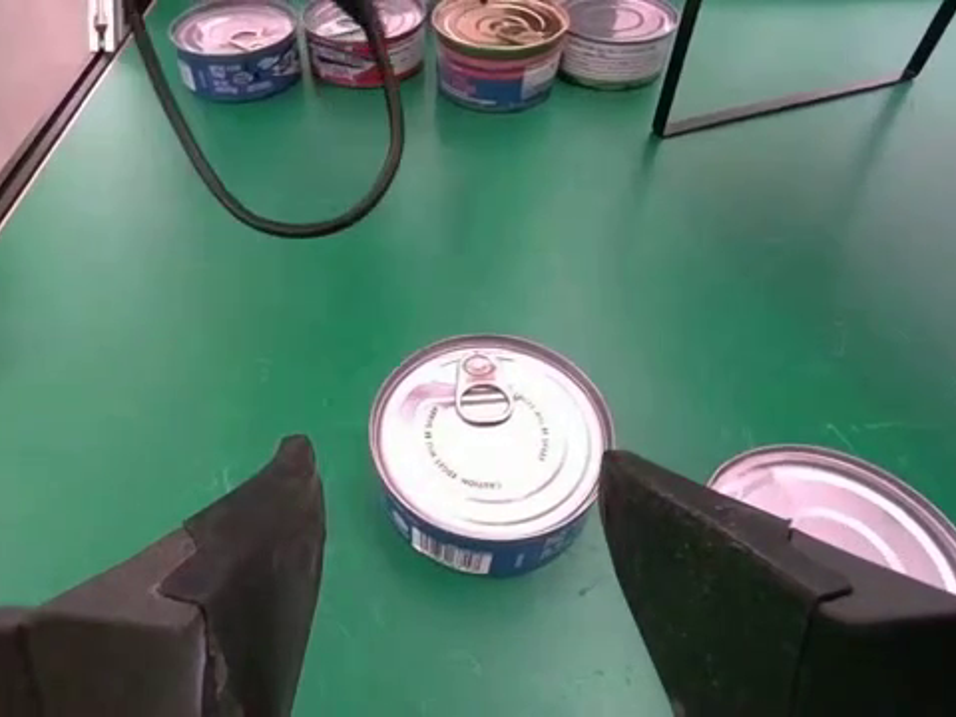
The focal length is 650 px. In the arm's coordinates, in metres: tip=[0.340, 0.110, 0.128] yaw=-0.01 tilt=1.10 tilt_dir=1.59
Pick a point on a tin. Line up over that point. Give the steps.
Tin: pixel (490, 425)
Going straight down, the gripper lands at: (459, 694)
Offset right in the picture ≈ 0.015 m
Offset up in the picture ≈ 0.082 m
Picture right, in the arm's axes = (cos(yaw), sin(yaw)) = (cos(-0.01), sin(-0.01)) = (1.000, -0.010)
Picture up, in the arm's axes = (-sin(yaw), cos(yaw)) = (0.010, 1.000)
Move = offset right × picture right + offset up × picture up = 0.015 × (1.000, -0.010) + 0.082 × (0.010, 1.000) = (0.016, 0.082) m
Target = tip + move = (0.340, 0.110) + (0.016, 0.082) = (0.356, 0.192) m
Length of the move = √(0.016² + 0.082²) = 0.084 m
Already lined up (within 0.02 m)? 0.084 ≥ 0.02, so no
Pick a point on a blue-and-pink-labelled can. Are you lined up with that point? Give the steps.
Blue-and-pink-labelled can: pixel (234, 36)
Going straight down, the gripper lands at: (459, 694)
Offset right in the picture ≈ -0.137 m
Offset up in the picture ≈ 0.414 m
Picture right, in the arm's axes = (cos(yaw), sin(yaw)) = (cos(-0.01), sin(-0.01)) = (1.000, -0.010)
Picture up, in the arm's axes = (-sin(yaw), cos(yaw)) = (0.010, 1.000)
Move = offset right × picture right + offset up × picture up = -0.137 × (1.000, -0.010) + 0.414 × (0.010, 1.000) = (-0.133, 0.415) m
Target = tip + move = (0.340, 0.110) + (-0.133, 0.415) = (0.207, 0.525) m
Length of the move = √((-0.133)² + 0.415²) = 0.436 m
Lined up (within 0.02 m)? 0.436 ≥ 0.02, so no
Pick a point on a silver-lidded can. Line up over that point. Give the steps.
Silver-lidded can: pixel (624, 28)
Going straight down, the gripper lands at: (459, 694)
Offset right in the picture ≈ 0.131 m
Offset up in the picture ≈ 0.400 m
Picture right, in the arm's axes = (cos(yaw), sin(yaw)) = (cos(-0.01), sin(-0.01)) = (1.000, -0.010)
Picture up, in the arm's axes = (-sin(yaw), cos(yaw)) = (0.010, 1.000)
Move = offset right × picture right + offset up × picture up = 0.131 × (1.000, -0.010) + 0.400 × (0.010, 1.000) = (0.135, 0.399) m
Target = tip + move = (0.340, 0.110) + (0.135, 0.399) = (0.475, 0.509) m
Length of the move = √(0.135² + 0.399²) = 0.421 m
Already lined up (within 0.02 m)? 0.421 ≥ 0.02, so no
